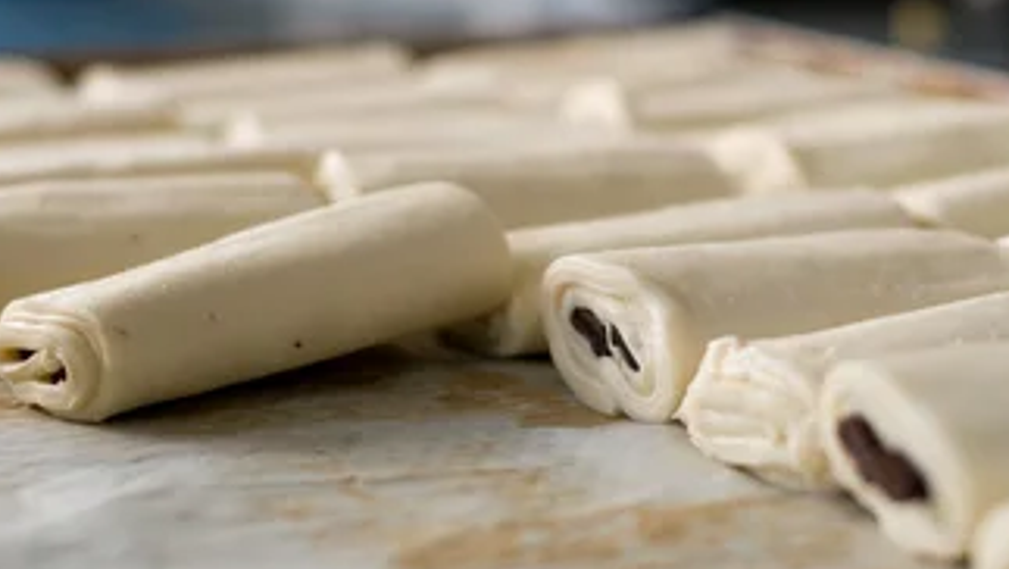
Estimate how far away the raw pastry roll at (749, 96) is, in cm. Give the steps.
Opposite edges: (559, 111), (896, 87)
True span ~ 8.4 cm
Apparent span = sqrt((896 - 559)**2 + (111 - 87)**2) = 338 px
Focal length ~ 3050 px
Distance from the camera = focal length * true span / apparent span = 3050 * 8.4 / 338 = 75.8 cm
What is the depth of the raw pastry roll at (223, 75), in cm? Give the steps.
Opposite edges: (76, 88), (409, 61)
True span ~ 8.9 cm
Apparent span = sqrt((409 - 76)**2 + (88 - 61)**2) = 334 px
Distance from the camera = focal length * true span / apparent span = 3050 * 8.9 / 334 = 81.3 cm
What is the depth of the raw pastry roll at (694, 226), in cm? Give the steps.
Opposite edges: (443, 338), (879, 191)
True span ~ 9.4 cm
Apparent span = sqrt((879 - 443)**2 + (338 - 191)**2) = 460 px
Distance from the camera = focal length * true span / apparent span = 3050 * 9.4 / 460 = 62.3 cm
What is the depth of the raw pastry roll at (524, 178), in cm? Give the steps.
Opposite edges: (328, 194), (728, 178)
True span ~ 8.7 cm
Apparent span = sqrt((728 - 328)**2 + (194 - 178)**2) = 400 px
Distance from the camera = focal length * true span / apparent span = 3050 * 8.7 / 400 = 66.3 cm
